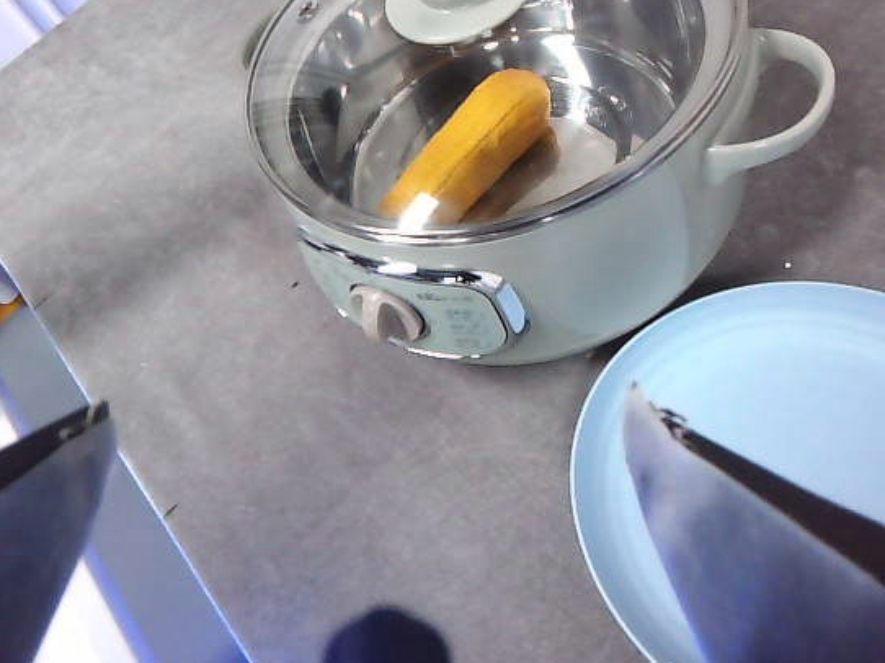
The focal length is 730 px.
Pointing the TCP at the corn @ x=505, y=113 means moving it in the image up.
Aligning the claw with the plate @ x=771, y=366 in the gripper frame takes 19.3 centimeters right and 9.7 centimeters down.
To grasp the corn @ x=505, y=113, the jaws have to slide right.
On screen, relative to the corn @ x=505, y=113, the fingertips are lower.
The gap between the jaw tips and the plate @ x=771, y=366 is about 29.7 centimeters.
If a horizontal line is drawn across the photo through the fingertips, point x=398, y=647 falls below it.
